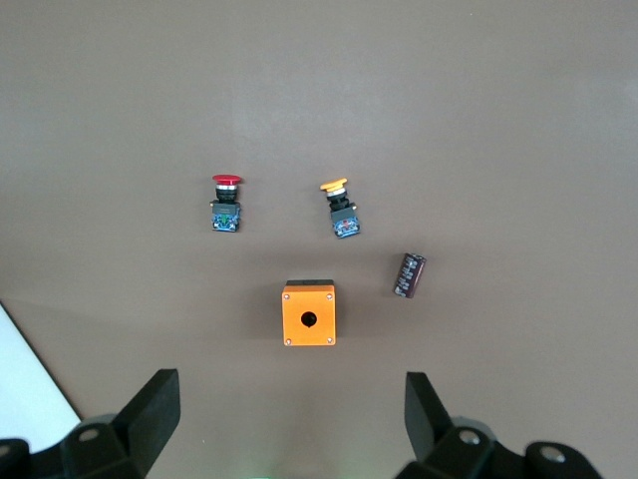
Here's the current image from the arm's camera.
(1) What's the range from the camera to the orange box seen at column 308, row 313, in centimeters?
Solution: The camera is 54.9 cm from the orange box seen at column 308, row 313.
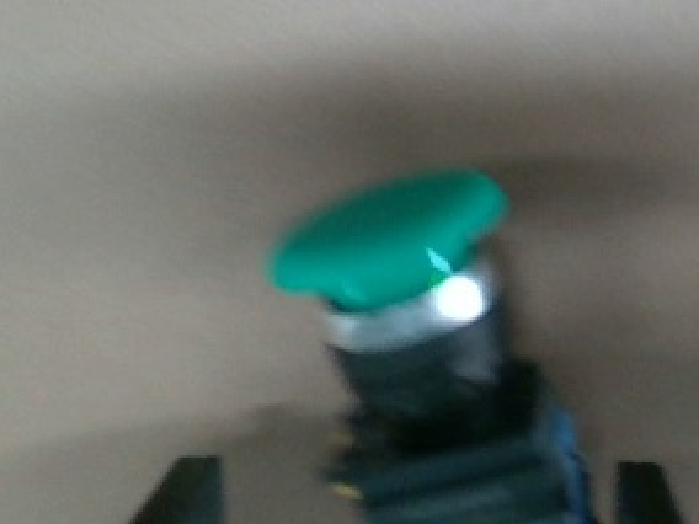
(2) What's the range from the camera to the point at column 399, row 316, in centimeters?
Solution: The camera is 14.8 cm from the point at column 399, row 316.
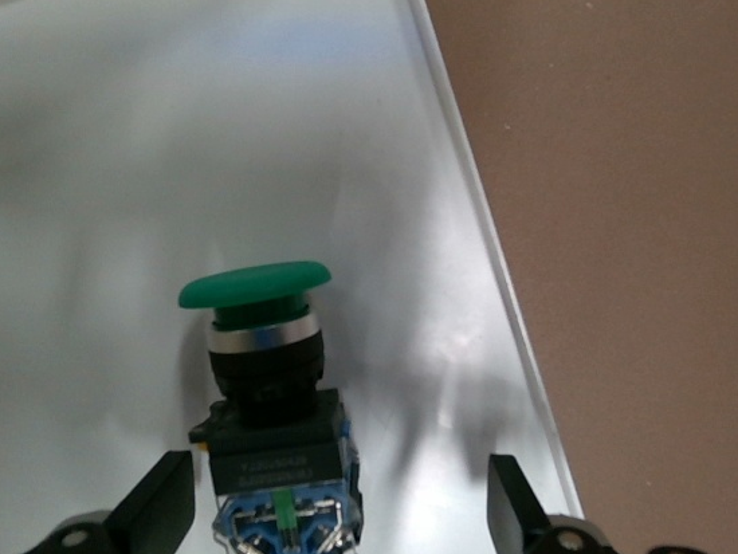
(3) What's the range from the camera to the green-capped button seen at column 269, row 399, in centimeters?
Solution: The camera is 13.1 cm from the green-capped button seen at column 269, row 399.
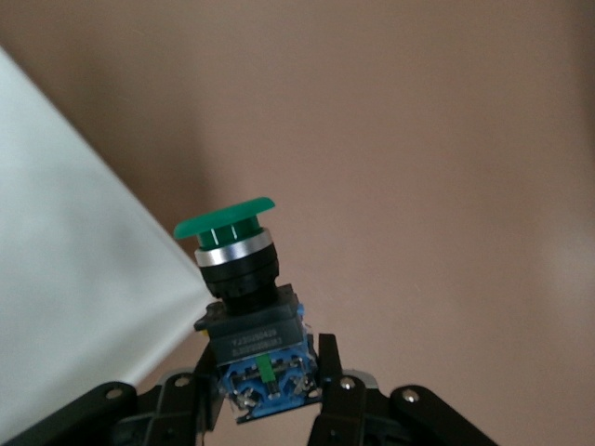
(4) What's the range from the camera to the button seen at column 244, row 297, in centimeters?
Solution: The camera is 13.0 cm from the button seen at column 244, row 297.
